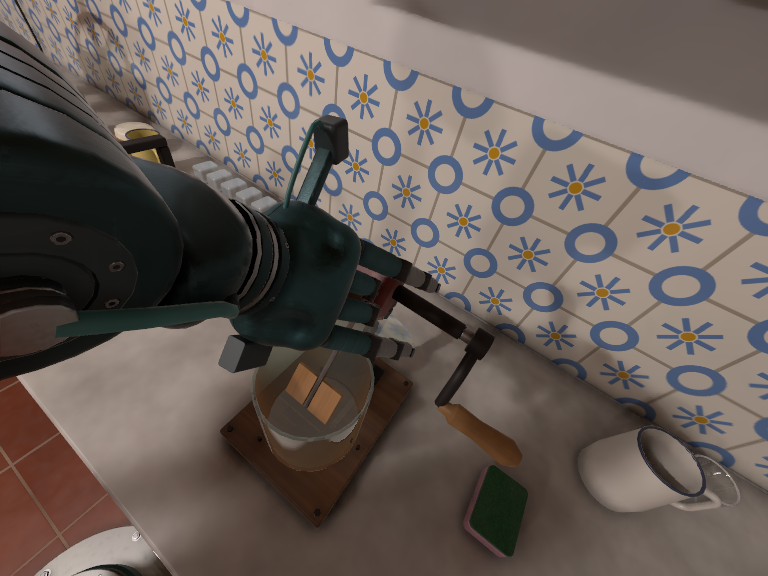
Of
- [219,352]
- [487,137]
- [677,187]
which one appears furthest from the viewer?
[219,352]

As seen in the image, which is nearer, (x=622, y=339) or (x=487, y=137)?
(x=487, y=137)

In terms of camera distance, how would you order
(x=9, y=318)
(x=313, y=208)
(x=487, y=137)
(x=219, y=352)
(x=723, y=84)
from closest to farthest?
(x=9, y=318) → (x=313, y=208) → (x=723, y=84) → (x=487, y=137) → (x=219, y=352)

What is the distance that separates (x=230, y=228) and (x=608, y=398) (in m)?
0.793

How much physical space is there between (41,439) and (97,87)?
137.5cm

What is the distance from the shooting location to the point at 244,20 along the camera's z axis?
63.6 cm

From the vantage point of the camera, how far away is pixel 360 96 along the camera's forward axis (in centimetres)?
58.2

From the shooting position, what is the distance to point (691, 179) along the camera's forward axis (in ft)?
1.270

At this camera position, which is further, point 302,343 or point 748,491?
point 748,491

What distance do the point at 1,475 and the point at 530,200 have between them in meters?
1.815

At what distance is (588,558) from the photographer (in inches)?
17.19

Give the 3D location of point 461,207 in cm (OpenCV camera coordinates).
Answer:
(15.5, -16.1, 58.9)

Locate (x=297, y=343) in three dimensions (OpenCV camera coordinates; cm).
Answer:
(-5.7, 3.7, 19.6)

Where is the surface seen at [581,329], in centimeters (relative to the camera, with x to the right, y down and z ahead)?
(39.2, 8.2, 58.7)

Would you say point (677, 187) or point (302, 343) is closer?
point (302, 343)

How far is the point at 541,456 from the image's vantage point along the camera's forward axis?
52.4cm

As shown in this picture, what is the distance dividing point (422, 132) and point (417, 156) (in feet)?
0.146

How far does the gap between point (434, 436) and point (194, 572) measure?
0.364 metres

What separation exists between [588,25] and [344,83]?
1.333 ft

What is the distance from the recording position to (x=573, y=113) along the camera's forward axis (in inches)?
16.48

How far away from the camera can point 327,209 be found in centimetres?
81.4

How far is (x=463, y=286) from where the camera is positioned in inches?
27.32

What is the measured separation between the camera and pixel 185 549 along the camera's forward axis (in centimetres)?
36.8
